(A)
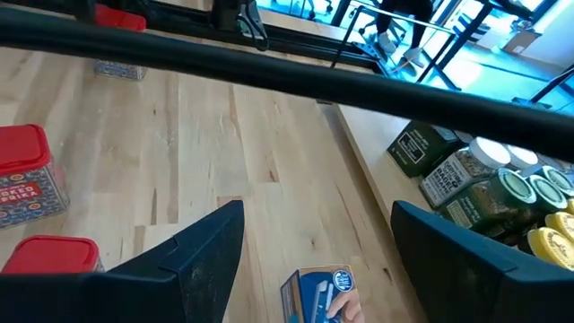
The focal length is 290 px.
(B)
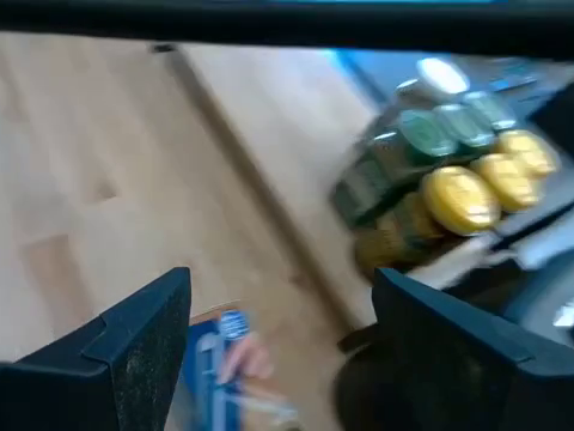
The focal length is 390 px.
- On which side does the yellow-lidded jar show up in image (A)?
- Right.
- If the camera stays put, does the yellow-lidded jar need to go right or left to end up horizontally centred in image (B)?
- Left.
